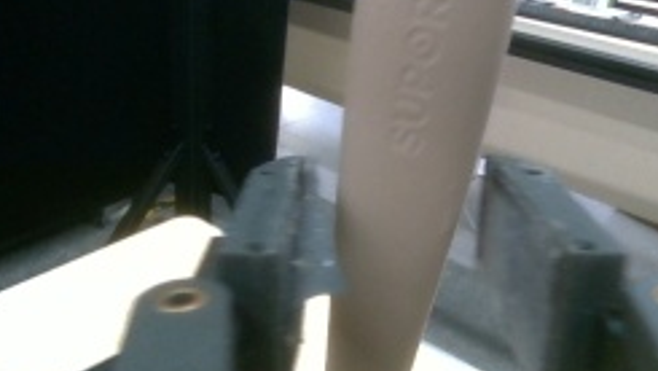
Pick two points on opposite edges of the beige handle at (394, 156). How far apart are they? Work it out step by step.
Physical span ≈ 2.0 cm
Opposite edges: (343, 147), (467, 171)
Span in pixels = √((467 − 343)² + (171 − 147)²) = 126 px
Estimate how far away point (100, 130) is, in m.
1.365
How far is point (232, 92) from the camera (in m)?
1.497
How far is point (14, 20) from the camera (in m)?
1.140
